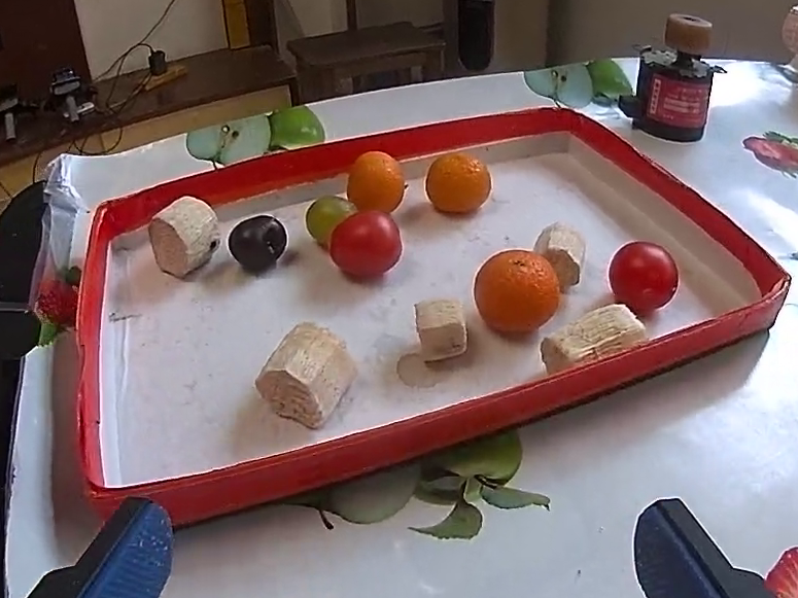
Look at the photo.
Which edge of the photo, right or left, is the round red tomato @ [643, 273] farther from? Answer: Left
Turn the photo upside down with a half-turn. Is the small round orange @ [517, 291] then to the left or right of the round red tomato @ [643, 273]? Answer: Right
